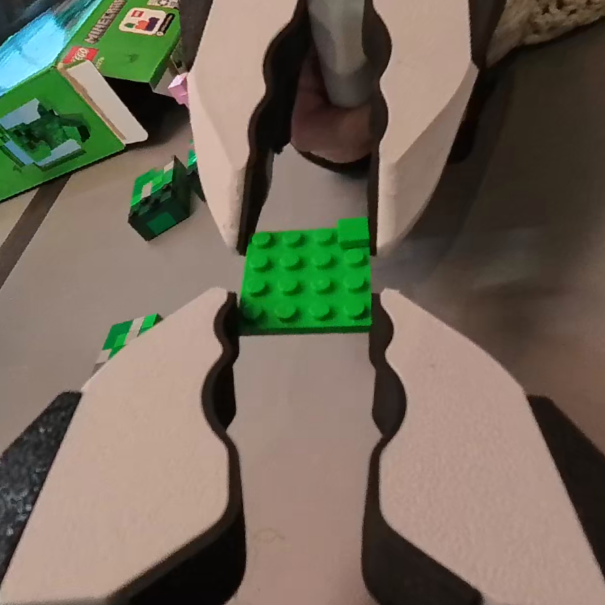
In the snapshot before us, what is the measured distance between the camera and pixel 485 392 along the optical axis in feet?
0.308

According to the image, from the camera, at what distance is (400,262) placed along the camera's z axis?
0.213m

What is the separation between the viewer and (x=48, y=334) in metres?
0.327

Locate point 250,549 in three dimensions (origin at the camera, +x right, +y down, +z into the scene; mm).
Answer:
(-17, 79, 168)

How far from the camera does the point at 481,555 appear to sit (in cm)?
6.6

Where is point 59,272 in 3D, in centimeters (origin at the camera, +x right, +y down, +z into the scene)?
(-16.4, -1.9, 37.1)

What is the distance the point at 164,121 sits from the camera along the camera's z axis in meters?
0.442

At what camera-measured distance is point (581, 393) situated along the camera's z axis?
148 millimetres

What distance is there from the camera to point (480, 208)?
20.9 centimetres

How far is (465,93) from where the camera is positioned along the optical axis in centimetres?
14.4

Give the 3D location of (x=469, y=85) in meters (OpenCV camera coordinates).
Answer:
(0.043, -0.056, 0.144)

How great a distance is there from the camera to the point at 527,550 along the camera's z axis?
0.219 feet
